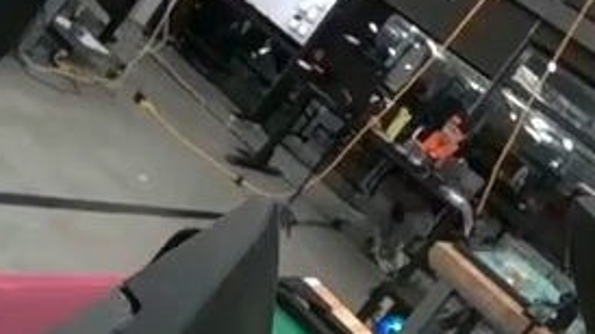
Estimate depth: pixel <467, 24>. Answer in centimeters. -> 474.9 cm or so.
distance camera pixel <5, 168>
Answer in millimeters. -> Depth: 2531 mm.
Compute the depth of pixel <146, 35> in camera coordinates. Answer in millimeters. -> The camera is 5244 mm from pixel <146, 35>.
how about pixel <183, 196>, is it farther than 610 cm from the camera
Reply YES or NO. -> NO.
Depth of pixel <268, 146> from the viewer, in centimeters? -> 461.6 cm, roughly.
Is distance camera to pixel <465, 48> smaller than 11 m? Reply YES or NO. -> YES.
